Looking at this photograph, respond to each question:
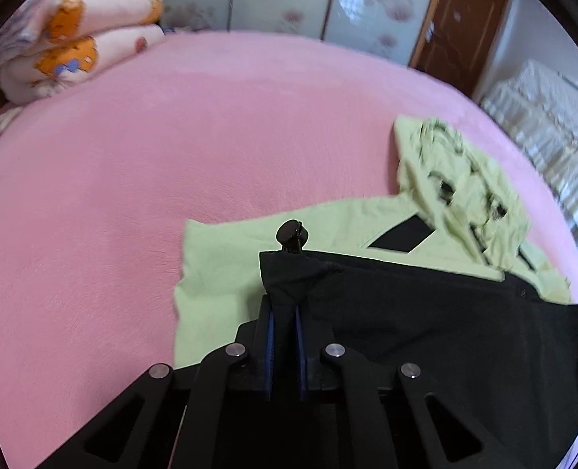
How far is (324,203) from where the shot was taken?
0.685ft

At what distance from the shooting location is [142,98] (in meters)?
0.31

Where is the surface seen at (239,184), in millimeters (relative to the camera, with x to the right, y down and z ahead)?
(-43, -44, 210)

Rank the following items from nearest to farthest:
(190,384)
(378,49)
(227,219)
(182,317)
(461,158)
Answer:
(190,384), (182,317), (227,219), (461,158), (378,49)

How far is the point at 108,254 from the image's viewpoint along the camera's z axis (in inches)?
5.76

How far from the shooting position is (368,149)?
11.28 inches

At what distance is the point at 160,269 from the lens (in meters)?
0.15

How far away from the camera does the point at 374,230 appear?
0.546 ft

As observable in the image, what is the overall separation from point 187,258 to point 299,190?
114mm

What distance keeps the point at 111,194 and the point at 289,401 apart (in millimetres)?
218

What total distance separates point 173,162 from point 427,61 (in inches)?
99.83

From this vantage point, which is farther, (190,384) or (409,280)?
(409,280)

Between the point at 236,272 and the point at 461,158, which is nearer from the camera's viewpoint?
the point at 236,272

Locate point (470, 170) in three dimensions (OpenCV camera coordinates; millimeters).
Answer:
(260, -92, 270)

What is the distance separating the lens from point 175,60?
50.1cm

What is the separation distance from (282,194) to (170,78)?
0.41 meters

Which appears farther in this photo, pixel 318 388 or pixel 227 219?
pixel 227 219

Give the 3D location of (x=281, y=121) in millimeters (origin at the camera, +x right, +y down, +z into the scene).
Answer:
(-9, -147, 295)

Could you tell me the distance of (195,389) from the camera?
5.2 cm

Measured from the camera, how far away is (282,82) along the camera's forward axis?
40.7cm

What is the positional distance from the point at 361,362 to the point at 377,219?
0.12 meters

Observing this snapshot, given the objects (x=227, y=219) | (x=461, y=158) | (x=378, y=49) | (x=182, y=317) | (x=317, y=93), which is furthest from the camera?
(x=378, y=49)

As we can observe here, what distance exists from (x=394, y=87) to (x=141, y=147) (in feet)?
2.20
